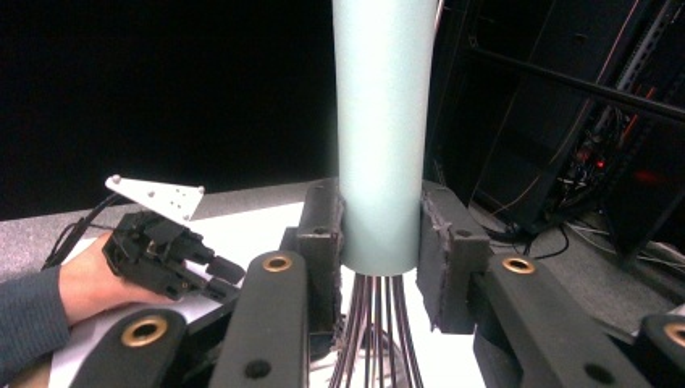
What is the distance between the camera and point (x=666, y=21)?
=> 1288 mm
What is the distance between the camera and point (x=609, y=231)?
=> 1649 mm
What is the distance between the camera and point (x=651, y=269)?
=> 1579 mm
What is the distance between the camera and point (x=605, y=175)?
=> 1710 mm
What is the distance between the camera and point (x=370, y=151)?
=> 85 mm
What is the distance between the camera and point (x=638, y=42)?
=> 1227 mm
